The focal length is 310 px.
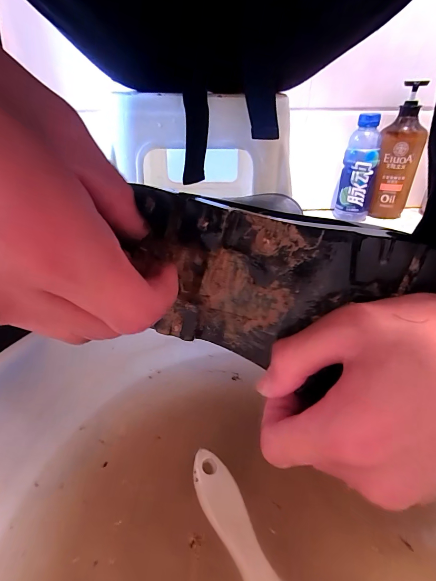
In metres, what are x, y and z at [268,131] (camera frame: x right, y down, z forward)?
(0.050, -0.158, 0.309)

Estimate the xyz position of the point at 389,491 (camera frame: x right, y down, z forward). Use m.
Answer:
(0.064, 0.075, 0.114)

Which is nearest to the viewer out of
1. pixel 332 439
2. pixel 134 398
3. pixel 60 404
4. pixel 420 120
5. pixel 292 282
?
pixel 332 439

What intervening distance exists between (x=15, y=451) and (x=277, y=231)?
204 millimetres

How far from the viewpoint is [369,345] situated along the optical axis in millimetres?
119

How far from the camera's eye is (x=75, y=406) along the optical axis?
23.0 centimetres

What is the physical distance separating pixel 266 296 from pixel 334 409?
0.202 feet

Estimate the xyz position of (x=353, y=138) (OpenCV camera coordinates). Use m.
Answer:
(0.276, -0.311, 0.635)

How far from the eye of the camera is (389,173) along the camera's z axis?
0.657 meters

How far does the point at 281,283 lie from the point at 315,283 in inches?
0.65

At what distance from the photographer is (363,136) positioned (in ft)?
2.036

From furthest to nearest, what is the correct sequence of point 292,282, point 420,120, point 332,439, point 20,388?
point 420,120, point 20,388, point 292,282, point 332,439

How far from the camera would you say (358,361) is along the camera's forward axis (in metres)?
0.119

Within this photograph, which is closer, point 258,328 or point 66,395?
point 258,328

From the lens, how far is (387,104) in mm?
624

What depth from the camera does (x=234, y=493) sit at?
0.199 m

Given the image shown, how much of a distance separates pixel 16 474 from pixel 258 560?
0.151 metres

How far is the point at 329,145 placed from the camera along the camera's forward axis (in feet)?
2.375

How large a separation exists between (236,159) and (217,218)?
25.7 centimetres

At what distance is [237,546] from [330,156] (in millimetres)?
763

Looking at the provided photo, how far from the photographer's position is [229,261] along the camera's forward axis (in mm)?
159

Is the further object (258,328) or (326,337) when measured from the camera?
(258,328)
